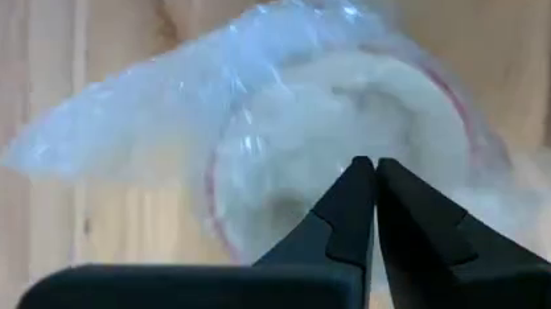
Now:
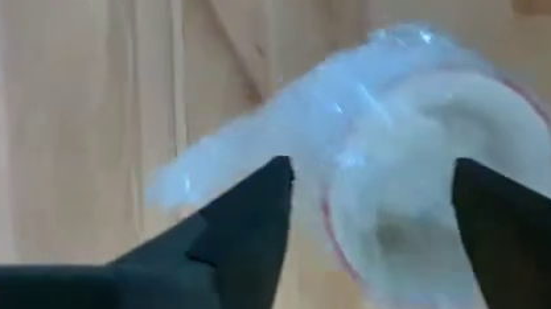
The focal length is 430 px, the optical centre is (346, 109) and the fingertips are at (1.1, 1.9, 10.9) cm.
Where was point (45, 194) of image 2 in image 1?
out of view
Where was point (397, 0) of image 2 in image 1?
out of view
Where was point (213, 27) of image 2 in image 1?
out of view
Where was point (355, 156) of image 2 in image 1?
[247, 132]
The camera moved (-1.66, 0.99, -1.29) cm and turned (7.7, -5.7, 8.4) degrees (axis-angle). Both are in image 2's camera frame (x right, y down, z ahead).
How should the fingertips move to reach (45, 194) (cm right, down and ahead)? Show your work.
Same point in image 1: out of view, so can't triangulate
Depth by eye ≈ 21.7 cm
Right of the camera ≈ -15.4 cm
Down from the camera ≈ 4.4 cm
Offset = (right, down, depth) - fingertips = (-15.4, 4.4, 21.7) - (1.1, 1.9, 10.9) = (-16.5, 2.5, 10.8) cm
Would closing now pinch that exact spot? no
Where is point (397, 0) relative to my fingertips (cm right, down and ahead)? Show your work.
Same point in image 1: out of view, so can't triangulate
Depth by eye ≈ 22.7 cm
Right of the camera = (x - centre x) · depth / focal length = (397 - 346) · 22.7 / 430 = 2.7 cm
Down from the camera = (y - centre y) · depth / focal length = (0 - 109) · 22.7 / 430 = -5.8 cm
Offset = (right, down, depth) - fingertips = (2.7, -5.8, 22.7) - (1.1, 1.9, 10.9) = (1.6, -7.7, 11.8) cm
Would closing now pinch that exact spot? no
